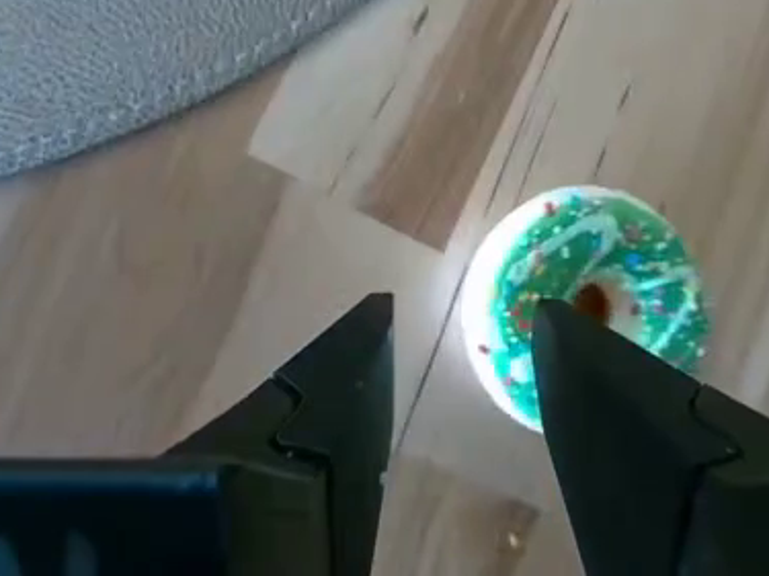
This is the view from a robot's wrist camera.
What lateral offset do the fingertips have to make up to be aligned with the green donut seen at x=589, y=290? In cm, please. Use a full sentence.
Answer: To line the gripper up with the green donut seen at x=589, y=290, it needs to move 2.4 centimeters to the right.
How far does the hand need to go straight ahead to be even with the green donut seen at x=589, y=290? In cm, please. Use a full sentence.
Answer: Along the tool axis, the green donut seen at x=589, y=290 sits beyond the tool tip by 2.1 centimeters.
